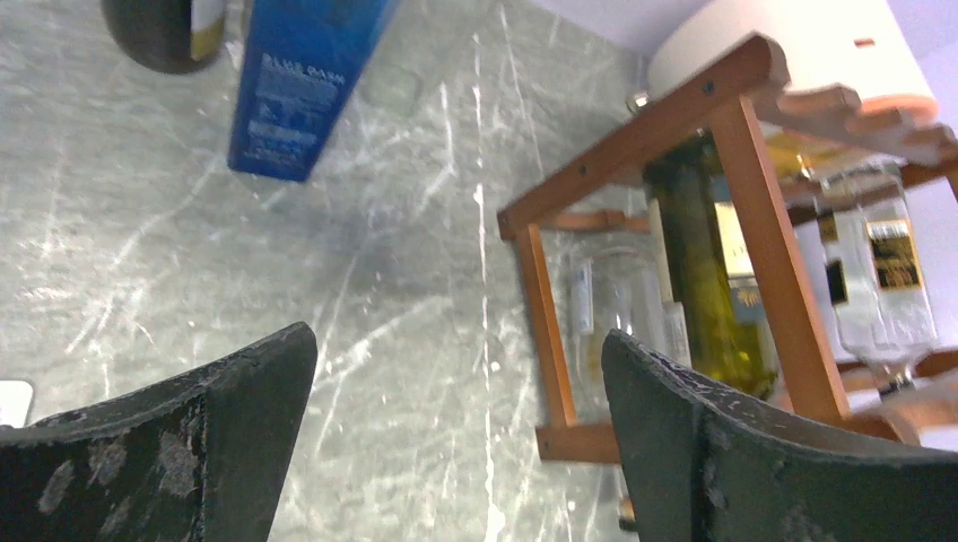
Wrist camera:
> Would the centre of the photo get closer to the blue bottle at (314,36) if the blue bottle at (314,36) were nudged slightly rightward?
yes
> From the wrist camera's view, which side of the blue bottle at (314,36) faces away from the gripper: left or right?
left
> Turn this picture through a full turn: is the rack at (733,96) then on the left or right of it?
right
